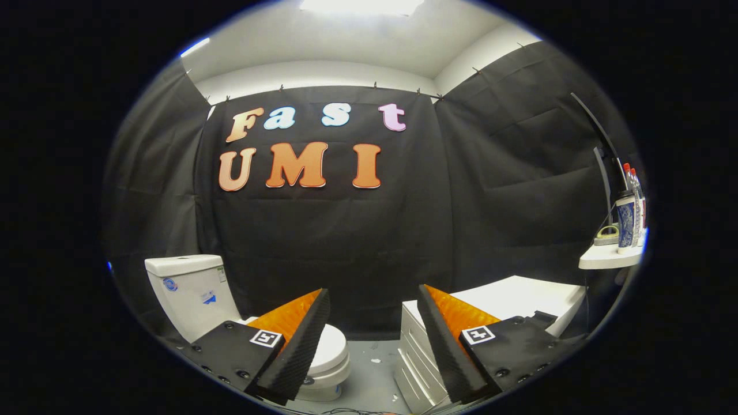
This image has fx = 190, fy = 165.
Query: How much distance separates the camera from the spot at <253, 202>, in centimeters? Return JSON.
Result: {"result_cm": 112.7}
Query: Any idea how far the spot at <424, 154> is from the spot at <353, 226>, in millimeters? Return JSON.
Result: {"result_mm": 793}
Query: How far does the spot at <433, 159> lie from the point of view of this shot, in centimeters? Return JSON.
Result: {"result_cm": 130.2}
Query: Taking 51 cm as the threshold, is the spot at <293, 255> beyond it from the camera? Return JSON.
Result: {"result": true}
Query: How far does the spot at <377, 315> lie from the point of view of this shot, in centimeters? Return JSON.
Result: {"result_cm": 119.6}
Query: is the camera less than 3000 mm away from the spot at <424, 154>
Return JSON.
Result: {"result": true}
